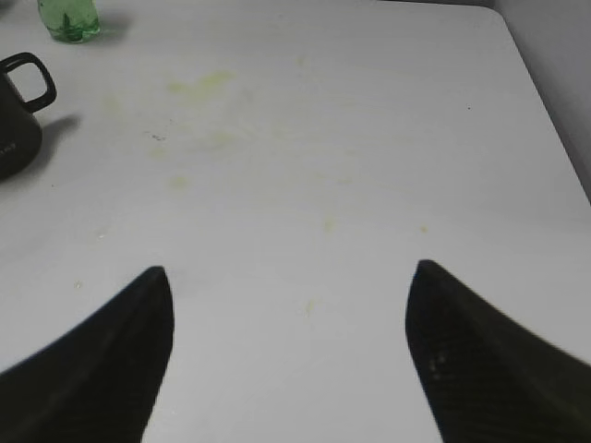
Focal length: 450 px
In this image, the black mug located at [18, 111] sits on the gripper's left.
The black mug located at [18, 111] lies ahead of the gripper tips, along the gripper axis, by 29.3 centimeters.
